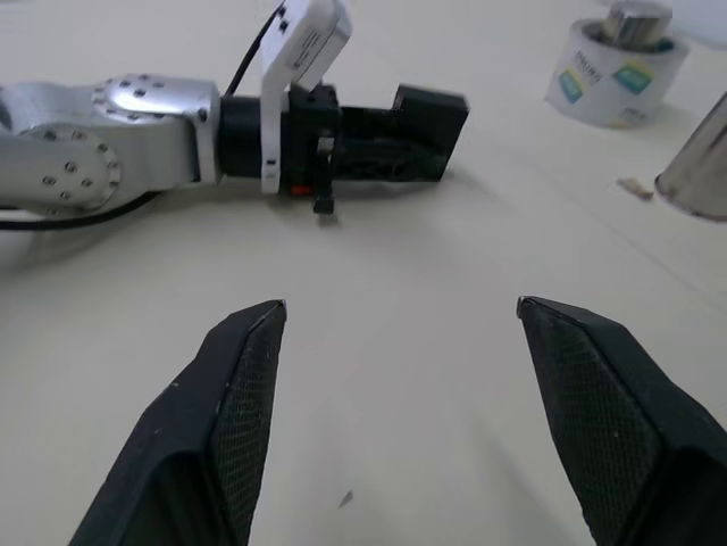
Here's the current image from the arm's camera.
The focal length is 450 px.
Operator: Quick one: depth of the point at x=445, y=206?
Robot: 29.3 centimeters from the camera.
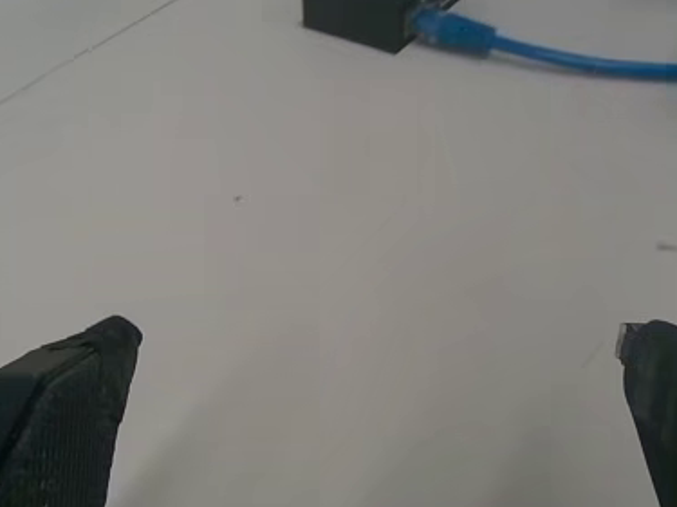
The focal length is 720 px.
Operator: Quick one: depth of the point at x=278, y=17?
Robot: 30.5 centimeters from the camera.
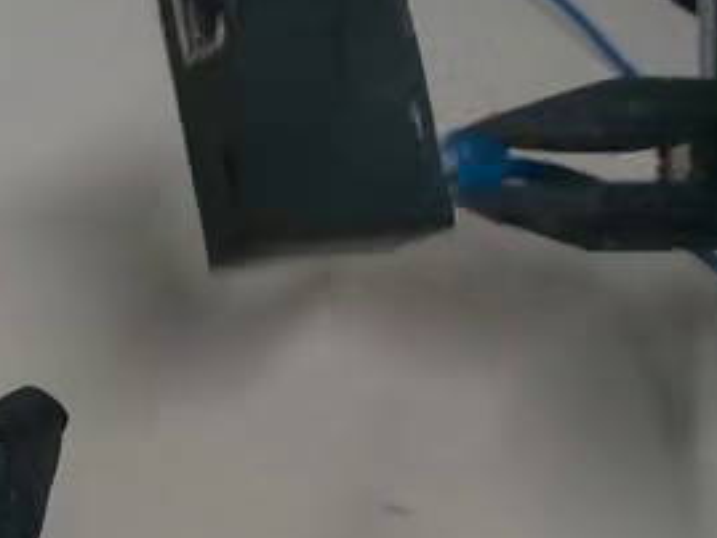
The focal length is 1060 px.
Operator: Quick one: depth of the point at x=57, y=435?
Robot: 10.1 centimeters from the camera.
